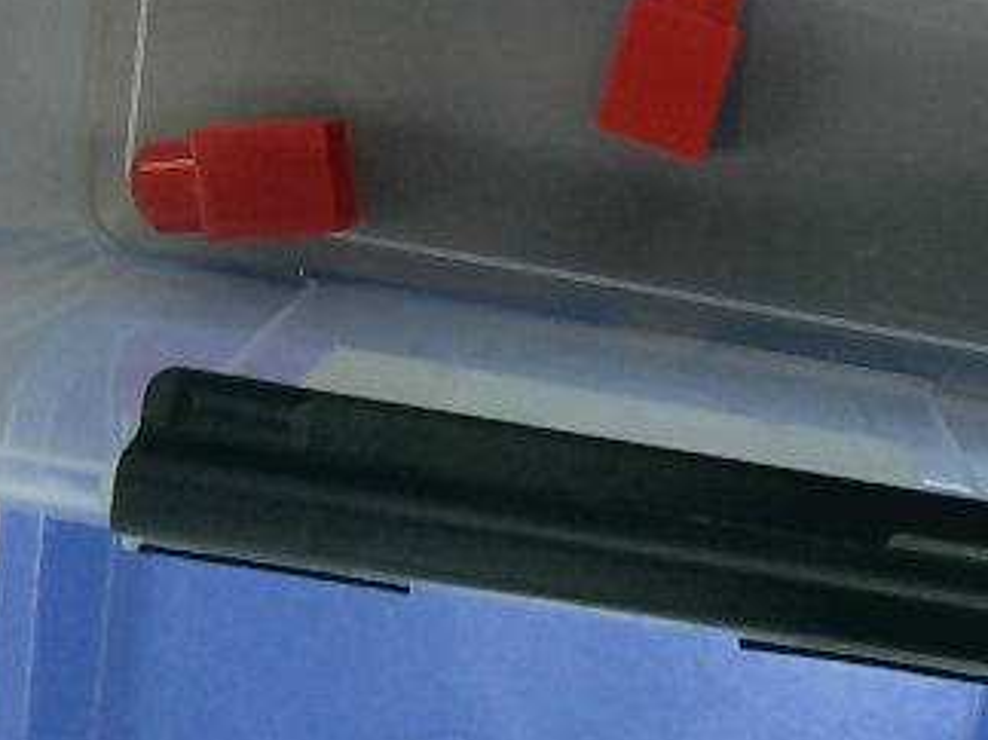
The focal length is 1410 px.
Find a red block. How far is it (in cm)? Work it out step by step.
Pixel: (668, 84)
Edges: (622, 27), (733, 61)
Span in the image = √((733 − 622)² + (61 − 27)²) = 116 px
Physical span ≈ 3.1 cm
Depth = focal length × physical span ÷ span in the image = 1410 × 3.1 ÷ 116 = 37.7 cm
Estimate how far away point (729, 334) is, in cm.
43.3
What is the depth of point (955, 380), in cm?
44.0
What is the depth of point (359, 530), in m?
0.268
